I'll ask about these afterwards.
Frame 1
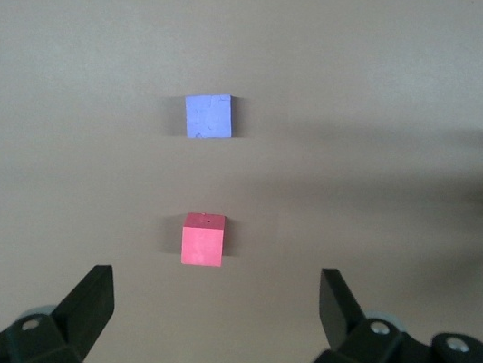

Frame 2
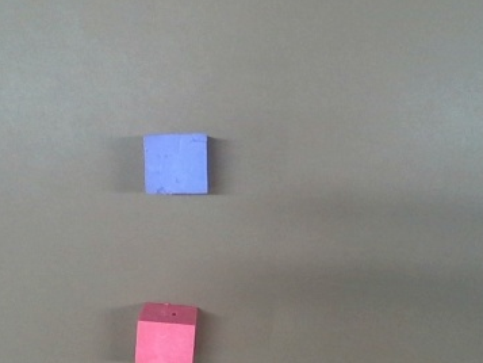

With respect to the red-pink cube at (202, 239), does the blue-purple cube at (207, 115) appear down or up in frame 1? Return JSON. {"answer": "up"}
